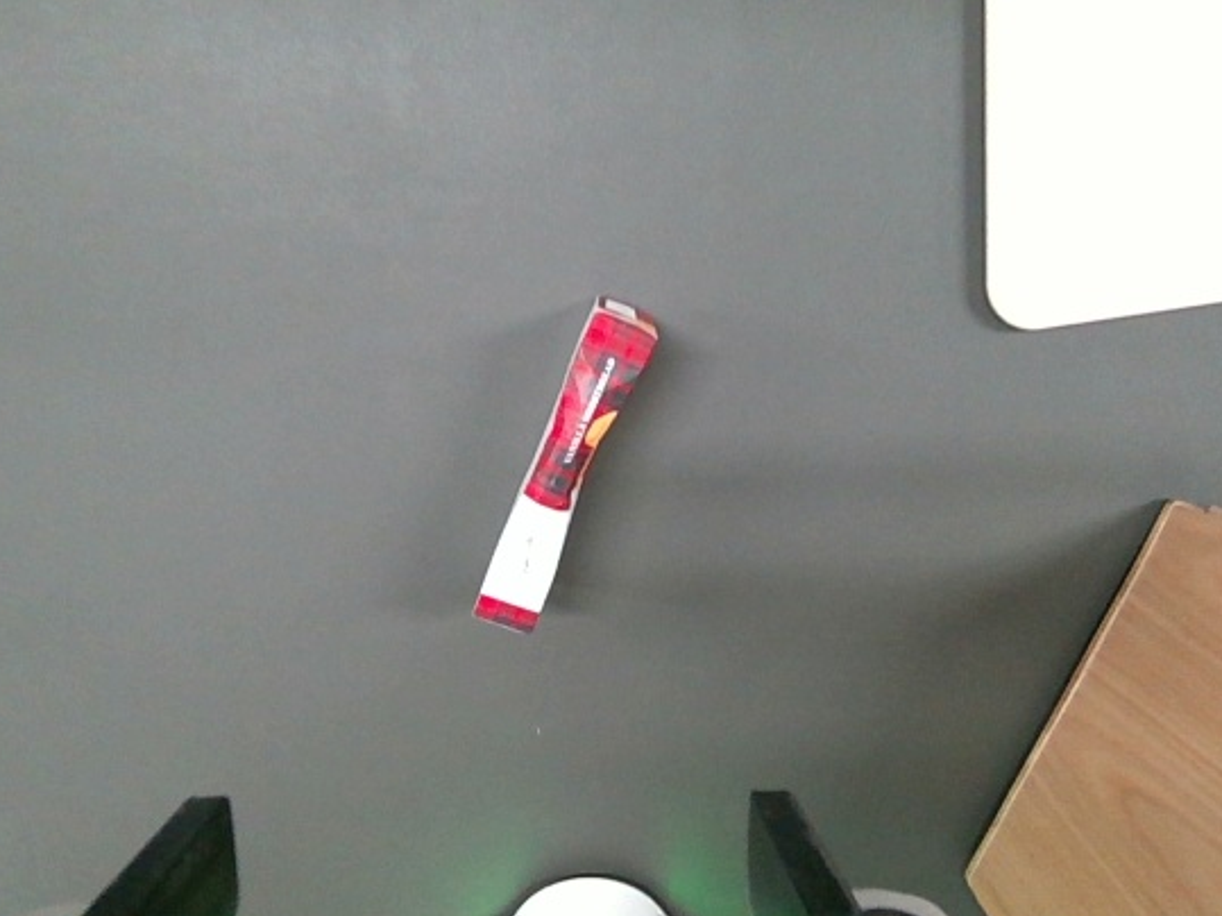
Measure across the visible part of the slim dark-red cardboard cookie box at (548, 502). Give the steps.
Actual size ≈ 22.0 cm
Opposite edges: (497, 623), (632, 308)
Size in pixels = sqrt((632 - 497)^2 + (623 - 308)^2) = 343 px
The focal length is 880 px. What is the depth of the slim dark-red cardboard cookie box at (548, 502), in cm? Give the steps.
Depth = focal length * actual size / size in pixels = 880 * 22.0 / 343 = 56.4 cm
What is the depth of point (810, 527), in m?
0.62
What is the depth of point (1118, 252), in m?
0.56
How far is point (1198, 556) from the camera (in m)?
0.56
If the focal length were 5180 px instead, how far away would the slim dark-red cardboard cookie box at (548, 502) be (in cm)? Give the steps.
Depth = focal length * actual size / size in pixels = 5180 * 22.0 / 343 = 332.2 cm
